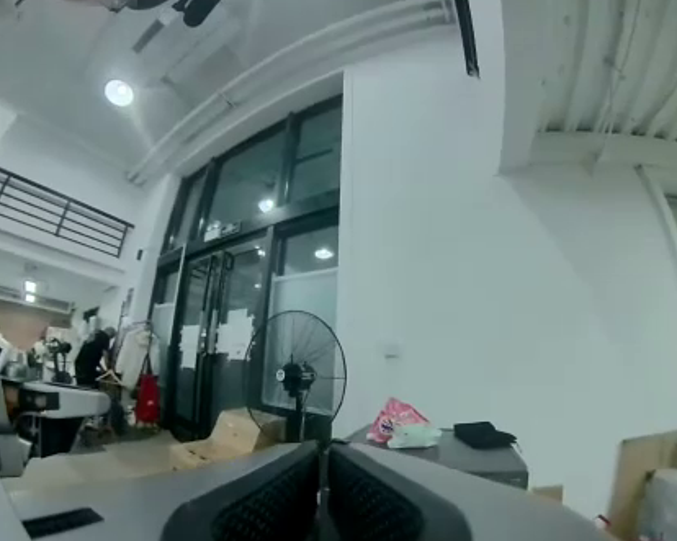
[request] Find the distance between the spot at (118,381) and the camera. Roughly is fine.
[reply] 234cm
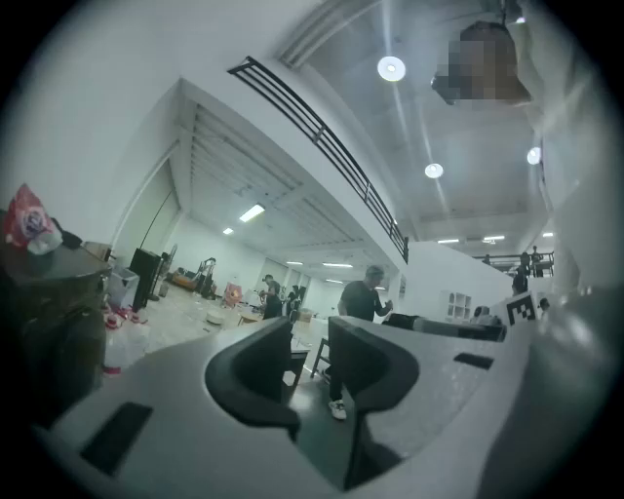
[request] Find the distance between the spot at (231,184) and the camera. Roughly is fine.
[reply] 278cm
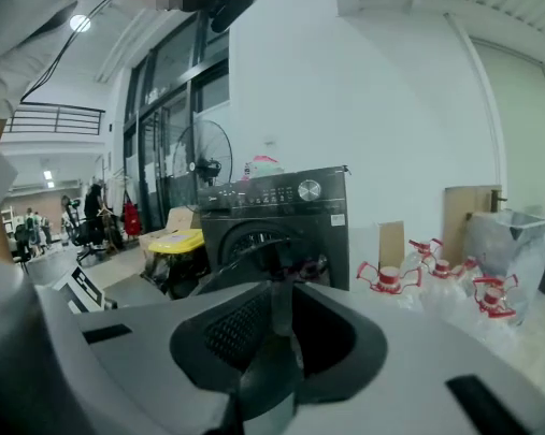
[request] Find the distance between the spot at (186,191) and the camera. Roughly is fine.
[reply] 232cm
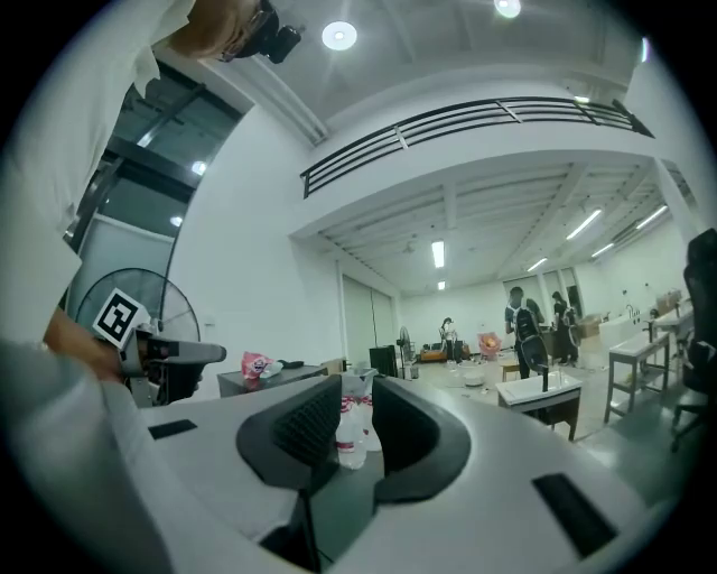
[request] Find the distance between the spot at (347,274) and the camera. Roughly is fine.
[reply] 359cm
